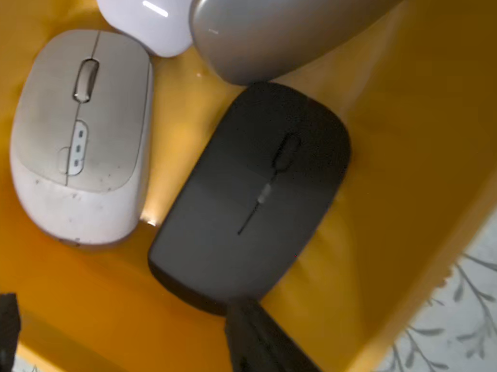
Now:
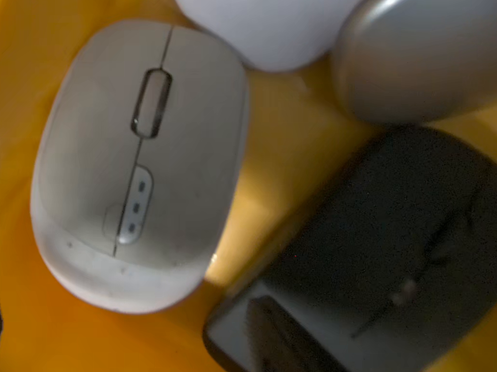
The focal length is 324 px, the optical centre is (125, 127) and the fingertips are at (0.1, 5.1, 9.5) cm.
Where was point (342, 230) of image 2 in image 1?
[222, 157]
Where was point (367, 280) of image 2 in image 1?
[241, 189]
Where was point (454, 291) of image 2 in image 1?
[299, 190]
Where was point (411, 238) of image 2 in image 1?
[264, 156]
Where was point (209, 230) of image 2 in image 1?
[130, 161]
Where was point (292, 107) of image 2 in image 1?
[196, 83]
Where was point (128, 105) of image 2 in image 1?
[70, 83]
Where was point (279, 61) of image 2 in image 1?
[171, 49]
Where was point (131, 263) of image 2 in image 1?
[79, 190]
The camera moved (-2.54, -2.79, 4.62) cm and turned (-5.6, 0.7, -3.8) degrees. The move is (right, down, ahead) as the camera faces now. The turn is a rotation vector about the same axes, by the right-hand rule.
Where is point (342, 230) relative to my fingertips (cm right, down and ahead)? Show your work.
Same point in image 1: (222, 157)
Lens distortion: small
With the camera's turn undone = (222, 157) rotated by (5.6, -0.7, 3.8) degrees = (216, 131)
Parallax in x = 216 − 342 = -126 px
Pixels from centre = 216 − 125 = 91 px
Depth = (focal length × move right − pixels from centre × move ahead) ÷ parallax = (324 × (-2.54) − 91 × 4.62) ÷ (-126) = (-822.96 − 420.42) ÷ (-126) = -1243.38 ÷ (-126) = 9.9 cm
Right of the camera ≈ 6.6 cm
Down from the camera ≈ 2.9 cm
Offset = (right, down, depth) − fingertips = (6.6, 2.9, 9.9) − (0.1, 5.1, 9.5) = (6.5, -2.2, 0.4) cm
Between the fingers? no
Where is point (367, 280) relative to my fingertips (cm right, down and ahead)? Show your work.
Same point in image 1: (241, 189)
Lens distortion: small
With the camera's turn undone = (241, 189) rotated by (5.6, -0.7, 3.8) degrees = (232, 164)
Parallax in x = 232 − 367 = -135 px
Pixels from centre = 232 − 125 = 107 px
Depth = (focal length × move right − pixels from centre × move ahead) ÷ parallax = (324 × (-2.54) − 107 × 4.62) ÷ (-135) = (-822.96 − 494.34) ÷ (-135) = -1317.3 ÷ (-135) = 9.8 cm
Right of the camera ≈ 7.4 cm
Down from the camera ≈ 4.3 cm
Offset = (right, down, depth) − fingertips = (7.4, 4.3, 9.8) − (0.1, 5.1, 9.5) = (7.3, -0.8, 0.3) cm
Between the fingers? no
